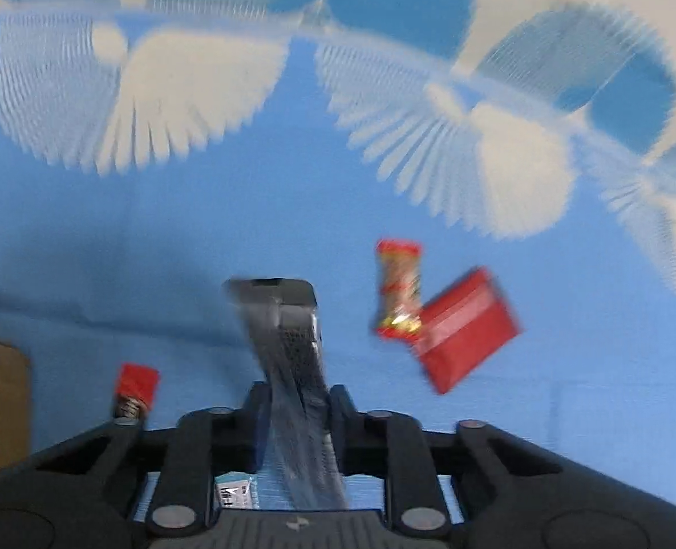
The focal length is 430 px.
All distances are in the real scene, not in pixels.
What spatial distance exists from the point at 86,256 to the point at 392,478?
0.743ft

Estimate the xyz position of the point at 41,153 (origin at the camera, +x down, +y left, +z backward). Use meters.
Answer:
(-0.088, 0.205, -0.235)

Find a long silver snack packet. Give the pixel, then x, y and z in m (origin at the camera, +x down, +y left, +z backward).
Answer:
(293,360), at (0.028, 0.014, -0.137)

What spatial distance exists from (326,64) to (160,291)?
221mm

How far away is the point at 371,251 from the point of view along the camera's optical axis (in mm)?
274

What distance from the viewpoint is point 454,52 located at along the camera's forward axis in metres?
0.333

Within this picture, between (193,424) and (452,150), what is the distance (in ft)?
0.978

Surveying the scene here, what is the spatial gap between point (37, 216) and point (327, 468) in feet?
0.762

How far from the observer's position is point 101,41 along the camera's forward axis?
0.268 metres

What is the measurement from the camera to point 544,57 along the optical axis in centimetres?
32.8

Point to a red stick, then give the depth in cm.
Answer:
(136, 389), 20.6 cm

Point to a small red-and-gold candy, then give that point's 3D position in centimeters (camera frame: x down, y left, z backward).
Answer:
(399, 289), at (0.9, -3.8, -26.0)

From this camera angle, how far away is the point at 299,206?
10.66 inches

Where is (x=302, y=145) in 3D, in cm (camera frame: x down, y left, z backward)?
(-9.0, 2.4, -28.7)

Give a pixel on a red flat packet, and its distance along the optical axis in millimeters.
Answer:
(464, 337), 264 millimeters

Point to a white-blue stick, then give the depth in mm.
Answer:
(233, 491), 199 mm

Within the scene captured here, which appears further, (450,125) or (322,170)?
(450,125)

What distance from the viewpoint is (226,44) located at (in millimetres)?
295

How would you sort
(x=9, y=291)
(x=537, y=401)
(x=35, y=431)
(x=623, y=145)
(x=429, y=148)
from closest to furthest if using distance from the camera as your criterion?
(x=35, y=431) < (x=9, y=291) < (x=537, y=401) < (x=429, y=148) < (x=623, y=145)

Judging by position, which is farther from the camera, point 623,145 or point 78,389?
point 623,145

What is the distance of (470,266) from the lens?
0.956ft

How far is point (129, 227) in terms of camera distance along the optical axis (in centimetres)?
23.6
